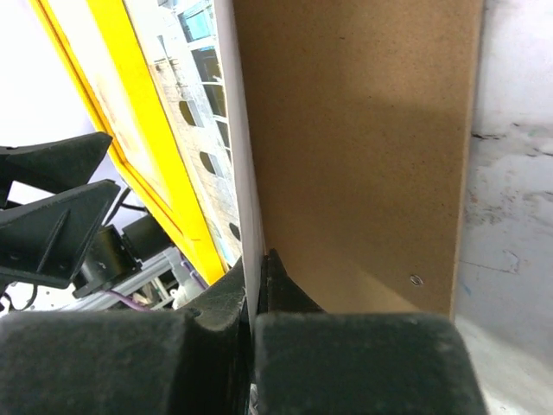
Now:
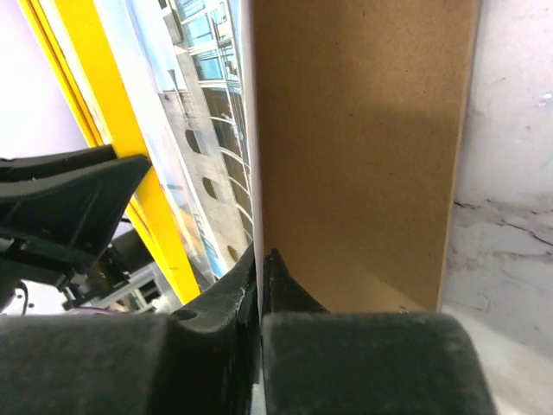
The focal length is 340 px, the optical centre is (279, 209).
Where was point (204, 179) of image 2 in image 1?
[201, 153]
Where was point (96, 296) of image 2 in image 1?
[109, 284]
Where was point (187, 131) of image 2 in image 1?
[181, 103]
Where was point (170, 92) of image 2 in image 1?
[161, 62]
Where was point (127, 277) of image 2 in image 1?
[139, 264]
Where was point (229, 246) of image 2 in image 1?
[231, 224]
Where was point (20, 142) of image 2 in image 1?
[34, 134]
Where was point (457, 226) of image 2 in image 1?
[476, 167]
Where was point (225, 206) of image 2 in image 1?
[224, 180]
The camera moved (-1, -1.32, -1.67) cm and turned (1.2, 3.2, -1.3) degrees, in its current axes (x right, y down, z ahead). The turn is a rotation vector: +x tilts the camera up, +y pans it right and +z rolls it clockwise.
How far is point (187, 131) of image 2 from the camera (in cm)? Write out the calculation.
In image 1: (181, 103)
Lens distortion: small
With the camera's turn undone = (181, 103) rotated by (-1.2, -3.2, 1.3) degrees = (163, 107)
Shift in x = 163 - 187 = -24 px
Pixels from centre = 163 - 279 = -116 px
Depth = (focal length * move right - pixels from centre * move ahead) / shift = (340 * (-1) - (-116) * (-1.67)) / (-24) = (-340 - 193.72) / (-24) = -533.72 / (-24) = 22.2 cm
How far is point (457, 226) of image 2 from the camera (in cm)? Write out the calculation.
In image 1: (476, 167)
Lens distortion: small
With the camera's turn undone = (476, 167) rotated by (-1.2, -3.2, 1.3) degrees = (452, 179)
Shift in y = 179 - 226 = -47 px
Pixels from centre = 179 - 209 = -30 px
Depth = (focal length * move down - pixels from centre * move ahead) / shift = (340 * (-1.32) - (-30) * (-1.67)) / (-47) = (-448.8 - 50.1) / (-47) = -498.9 / (-47) = 10.6 cm
